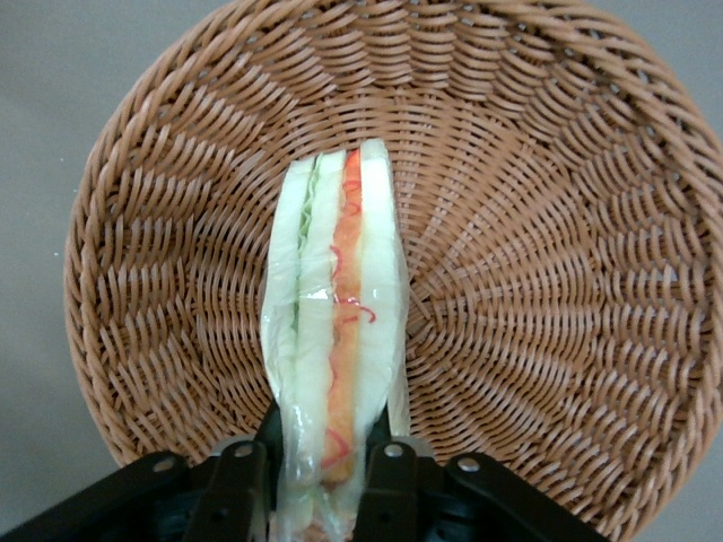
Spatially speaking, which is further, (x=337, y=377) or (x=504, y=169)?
(x=504, y=169)

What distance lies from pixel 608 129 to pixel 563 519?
15.6cm

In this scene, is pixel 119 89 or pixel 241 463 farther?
pixel 119 89

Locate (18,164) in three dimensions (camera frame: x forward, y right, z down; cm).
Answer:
(23.9, -19.0, -6.2)

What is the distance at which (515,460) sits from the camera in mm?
238

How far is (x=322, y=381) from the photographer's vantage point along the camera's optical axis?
13.8cm

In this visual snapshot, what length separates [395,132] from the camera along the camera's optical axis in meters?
0.212

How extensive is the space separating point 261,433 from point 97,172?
0.435ft

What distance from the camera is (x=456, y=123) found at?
0.686 ft

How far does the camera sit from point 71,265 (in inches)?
7.58

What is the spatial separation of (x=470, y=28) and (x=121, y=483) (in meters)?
0.190

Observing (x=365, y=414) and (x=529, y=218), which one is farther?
(x=529, y=218)

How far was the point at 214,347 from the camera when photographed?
23.8 centimetres

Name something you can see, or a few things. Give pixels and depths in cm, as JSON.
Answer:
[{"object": "sandwich", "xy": [334, 339], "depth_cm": 14.3}]

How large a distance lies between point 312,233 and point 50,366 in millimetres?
209

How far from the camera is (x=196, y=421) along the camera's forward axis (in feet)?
0.762

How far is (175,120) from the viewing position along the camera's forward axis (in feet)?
0.609

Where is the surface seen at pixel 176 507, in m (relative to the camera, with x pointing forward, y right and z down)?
(0.104, -0.045, 0.055)
